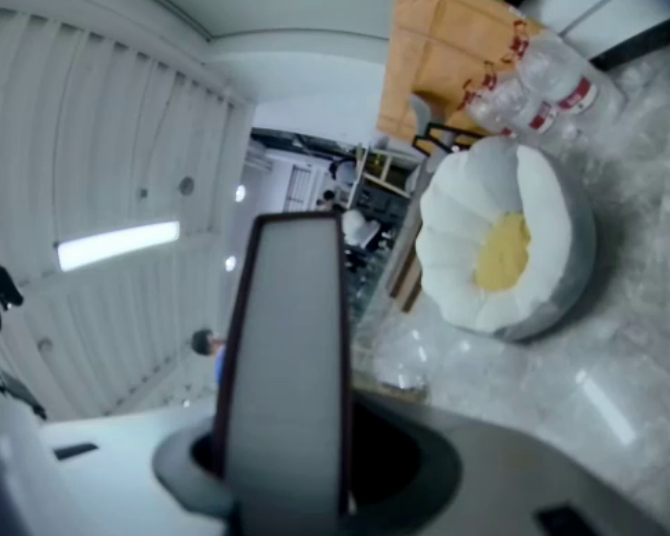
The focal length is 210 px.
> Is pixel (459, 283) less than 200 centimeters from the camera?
Yes
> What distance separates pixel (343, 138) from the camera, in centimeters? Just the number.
309.8
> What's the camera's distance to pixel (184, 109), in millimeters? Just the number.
1495
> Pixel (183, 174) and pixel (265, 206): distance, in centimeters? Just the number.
671.2
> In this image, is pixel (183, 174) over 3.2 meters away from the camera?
No
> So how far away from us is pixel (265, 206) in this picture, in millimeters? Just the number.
8236
